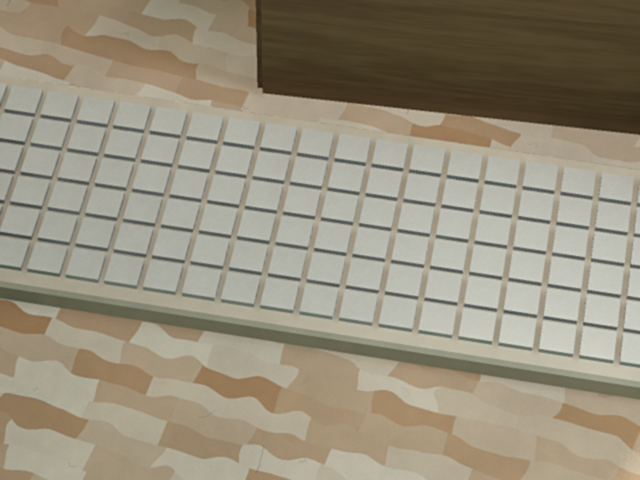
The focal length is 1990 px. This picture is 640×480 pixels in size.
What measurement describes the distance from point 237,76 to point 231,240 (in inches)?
4.70

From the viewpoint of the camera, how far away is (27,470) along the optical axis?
0.91 meters

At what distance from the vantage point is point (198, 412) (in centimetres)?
92.6

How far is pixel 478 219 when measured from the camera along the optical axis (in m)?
0.97

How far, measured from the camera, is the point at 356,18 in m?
0.99

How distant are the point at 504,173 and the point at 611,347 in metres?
0.11

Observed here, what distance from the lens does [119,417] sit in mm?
924

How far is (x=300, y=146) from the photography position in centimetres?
100.1

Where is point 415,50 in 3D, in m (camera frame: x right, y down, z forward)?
(0.048, -0.095, 1.001)

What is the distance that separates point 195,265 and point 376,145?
115mm

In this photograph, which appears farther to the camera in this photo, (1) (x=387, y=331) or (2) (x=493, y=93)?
(2) (x=493, y=93)

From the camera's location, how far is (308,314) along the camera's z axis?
94.1 cm

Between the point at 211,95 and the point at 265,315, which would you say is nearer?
the point at 265,315

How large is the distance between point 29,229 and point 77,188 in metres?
0.03

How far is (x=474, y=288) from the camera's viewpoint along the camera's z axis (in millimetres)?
950

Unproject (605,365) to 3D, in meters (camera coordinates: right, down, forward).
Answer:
(0.133, 0.059, 0.928)

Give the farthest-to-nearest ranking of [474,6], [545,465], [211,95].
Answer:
[211,95] > [474,6] > [545,465]
